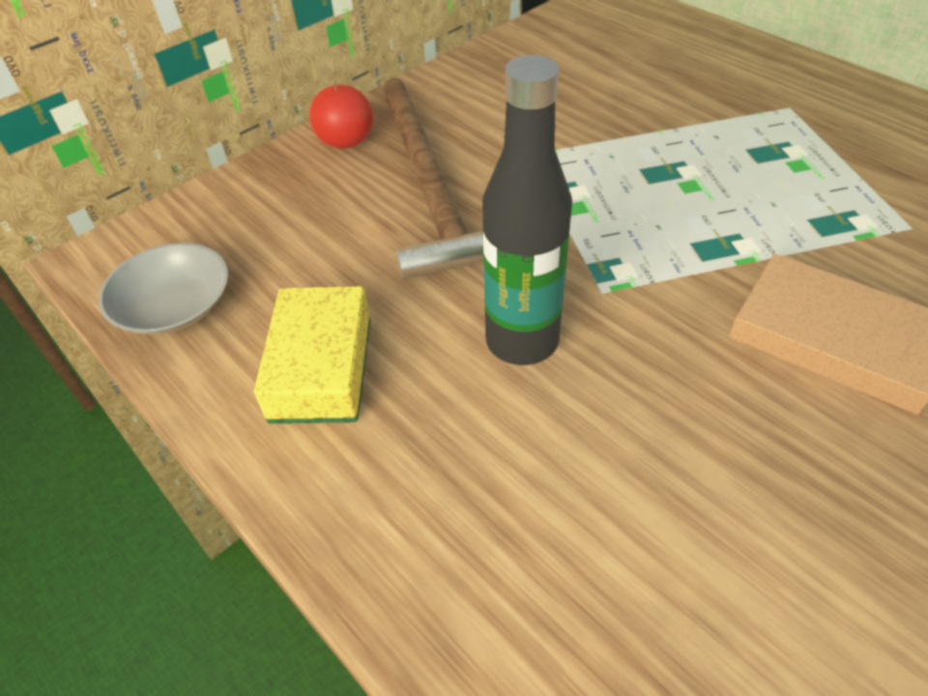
Q: Give the depth of the sponge seen at (314, 356) relative to the camera. Use inches. No need to be exact.
A: 21 inches
Q: Which lies at a shorter distance from the camera: the spot at pixel (161, 583) or the bottle seen at (526, 221)?
A: the bottle seen at (526, 221)
Q: So how far away from us is the bowl seen at (163, 288) in this picture (inches)? No need to be exact.
A: 25 inches
Q: Does the camera see the spot at pixel (101, 486) from a shorter distance than the spot at pixel (545, 48)? Reply YES or NO.
A: NO
Q: What distance separates the spot at pixel (394, 49) from the camera (inches)? No need to be exact.
A: 42 inches
